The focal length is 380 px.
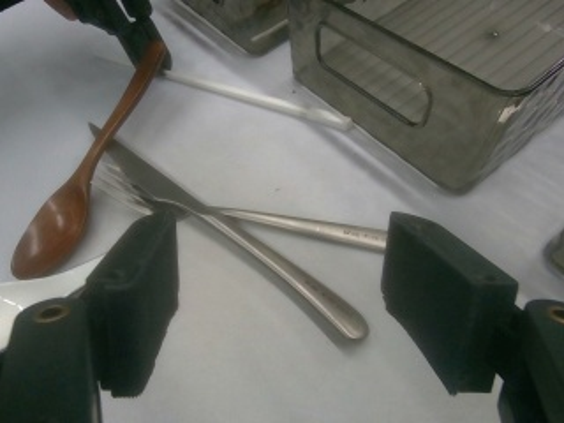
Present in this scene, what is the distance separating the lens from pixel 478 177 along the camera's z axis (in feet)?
0.720

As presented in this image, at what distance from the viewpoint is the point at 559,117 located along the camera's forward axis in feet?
0.801

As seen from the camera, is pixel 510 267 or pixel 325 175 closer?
pixel 510 267

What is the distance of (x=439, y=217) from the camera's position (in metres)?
0.222

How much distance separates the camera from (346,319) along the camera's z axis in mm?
189

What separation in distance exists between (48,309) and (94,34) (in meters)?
0.369

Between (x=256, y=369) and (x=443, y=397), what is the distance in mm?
85

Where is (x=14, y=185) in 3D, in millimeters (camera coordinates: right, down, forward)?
(-196, -19, 263)

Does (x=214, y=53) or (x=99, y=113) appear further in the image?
(x=214, y=53)

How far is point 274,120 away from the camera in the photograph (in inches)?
10.66

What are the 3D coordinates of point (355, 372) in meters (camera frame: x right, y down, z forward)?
(0.034, 0.076, 0.184)

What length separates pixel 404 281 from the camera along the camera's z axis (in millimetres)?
93

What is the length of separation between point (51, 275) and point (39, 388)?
192 millimetres

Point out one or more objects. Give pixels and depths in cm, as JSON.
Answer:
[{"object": "crossed steel knife", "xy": [226, 233], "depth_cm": 21.8}]

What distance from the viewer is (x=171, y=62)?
12.43 inches

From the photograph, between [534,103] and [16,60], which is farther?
[16,60]

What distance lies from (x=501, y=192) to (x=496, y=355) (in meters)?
0.178

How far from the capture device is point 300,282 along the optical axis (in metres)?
0.201
